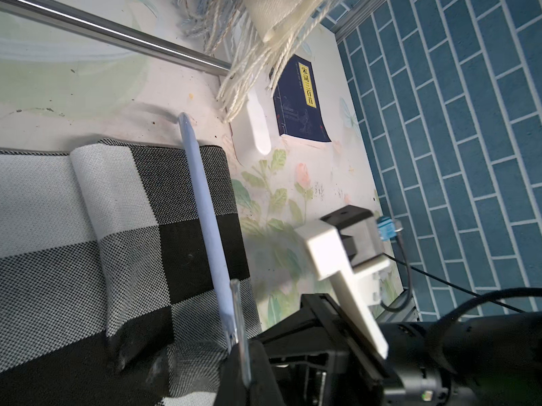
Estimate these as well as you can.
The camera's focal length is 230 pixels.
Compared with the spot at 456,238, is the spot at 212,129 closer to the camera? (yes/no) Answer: yes
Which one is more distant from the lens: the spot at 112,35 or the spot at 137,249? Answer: the spot at 112,35
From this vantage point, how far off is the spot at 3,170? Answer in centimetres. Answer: ~15.6 cm
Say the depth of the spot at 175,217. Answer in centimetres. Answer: ~23.2 cm
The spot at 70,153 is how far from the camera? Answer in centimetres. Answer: ~19.0 cm
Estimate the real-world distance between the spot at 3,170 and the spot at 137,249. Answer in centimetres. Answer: ~11.2 cm
